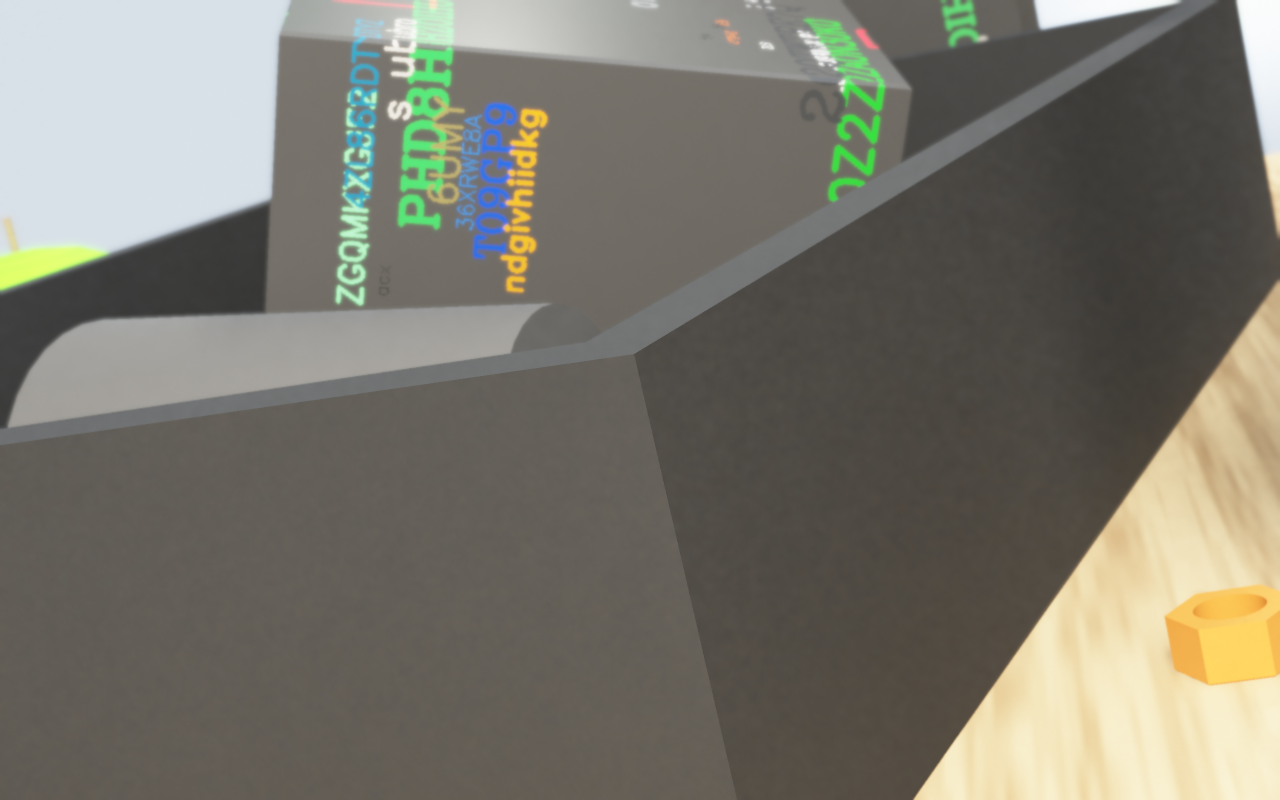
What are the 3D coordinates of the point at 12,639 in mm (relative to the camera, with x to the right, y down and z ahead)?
(-81, 31, 286)

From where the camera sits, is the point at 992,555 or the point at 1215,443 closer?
the point at 992,555

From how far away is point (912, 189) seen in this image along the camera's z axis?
1.070ft

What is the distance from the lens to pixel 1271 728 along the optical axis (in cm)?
29.3

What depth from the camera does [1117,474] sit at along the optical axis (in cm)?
41.0

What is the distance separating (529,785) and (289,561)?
0.128 feet

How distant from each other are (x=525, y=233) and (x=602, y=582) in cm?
19.5

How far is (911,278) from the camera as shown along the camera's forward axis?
0.32 metres

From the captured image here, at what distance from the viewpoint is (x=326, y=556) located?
262 millimetres

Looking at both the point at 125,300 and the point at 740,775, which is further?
the point at 125,300

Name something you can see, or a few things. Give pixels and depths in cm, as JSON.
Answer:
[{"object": "nut", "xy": [1227, 635], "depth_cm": 31.0}]

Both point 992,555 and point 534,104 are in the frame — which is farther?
point 534,104

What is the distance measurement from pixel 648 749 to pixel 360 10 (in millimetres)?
231

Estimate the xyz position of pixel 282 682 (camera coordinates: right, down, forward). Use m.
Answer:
(-0.043, 0.034, 0.270)

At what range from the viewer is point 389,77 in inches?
16.60

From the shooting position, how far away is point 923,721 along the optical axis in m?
0.30

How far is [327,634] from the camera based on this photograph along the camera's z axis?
0.27m

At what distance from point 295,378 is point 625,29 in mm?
113
